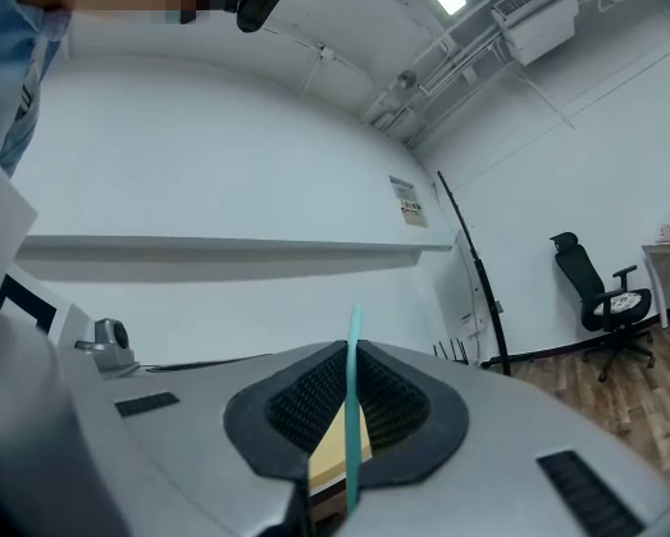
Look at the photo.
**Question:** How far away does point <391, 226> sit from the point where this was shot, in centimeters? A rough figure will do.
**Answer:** 149

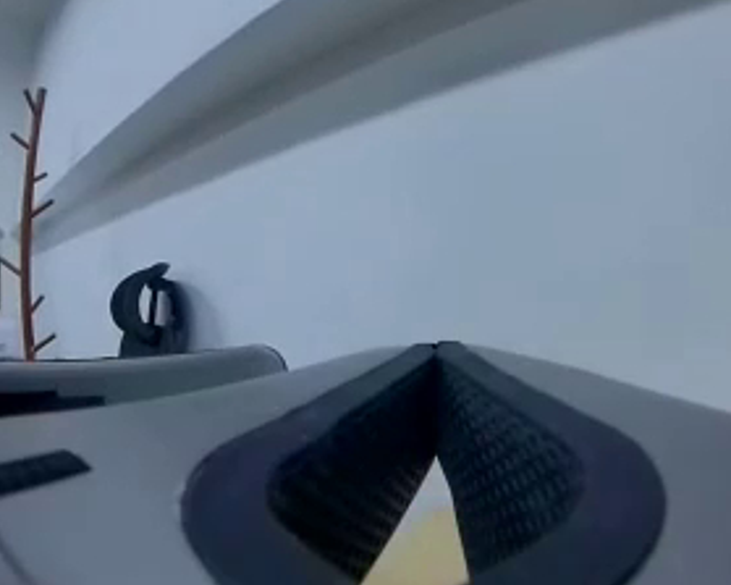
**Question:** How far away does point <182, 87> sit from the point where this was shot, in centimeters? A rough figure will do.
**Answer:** 72

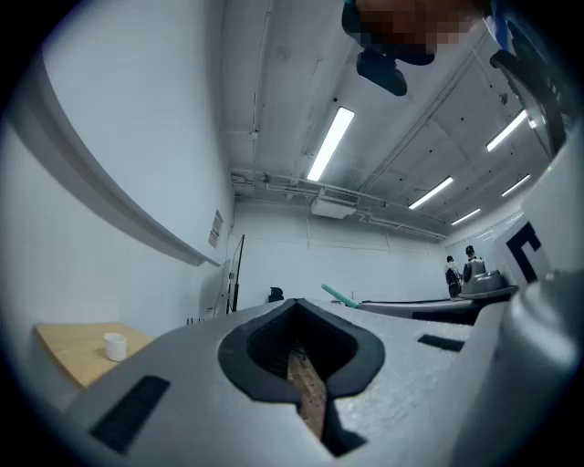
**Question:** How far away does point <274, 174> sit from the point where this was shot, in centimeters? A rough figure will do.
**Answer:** 232

